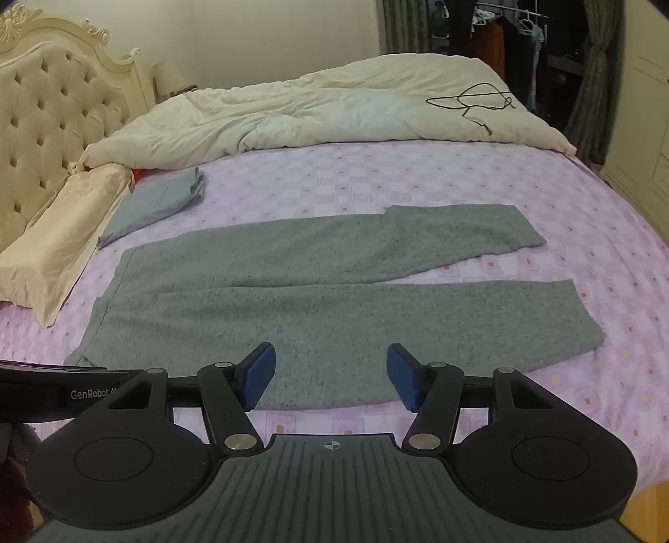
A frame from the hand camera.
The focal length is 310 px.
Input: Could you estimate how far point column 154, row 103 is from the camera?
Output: 1.323 m
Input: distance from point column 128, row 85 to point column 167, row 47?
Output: 0.556 m
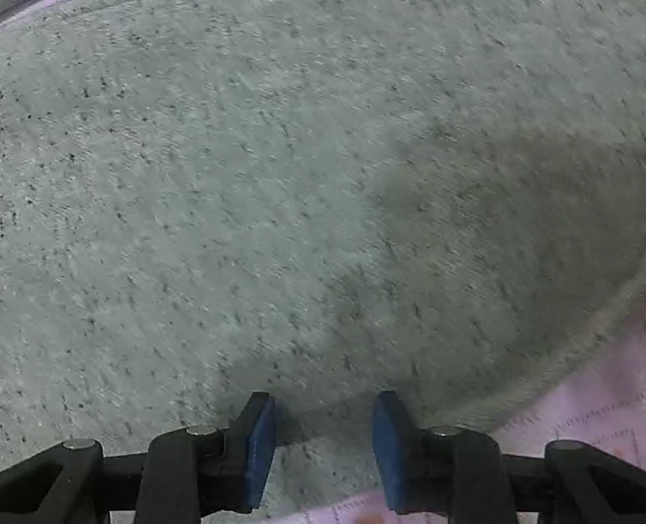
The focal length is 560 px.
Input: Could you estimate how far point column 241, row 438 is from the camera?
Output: 0.110 m
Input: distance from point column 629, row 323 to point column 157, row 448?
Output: 0.137 m
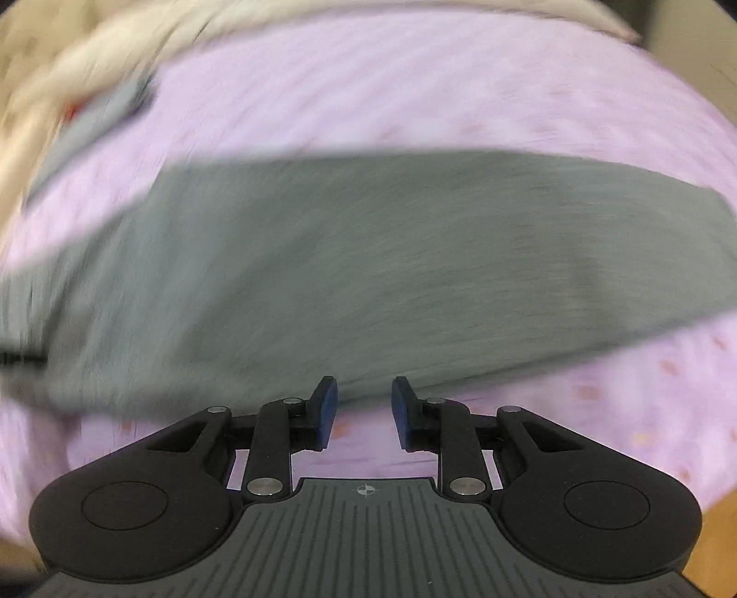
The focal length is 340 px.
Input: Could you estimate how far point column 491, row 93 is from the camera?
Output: 0.309 m
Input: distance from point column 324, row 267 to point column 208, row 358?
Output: 0.092 m
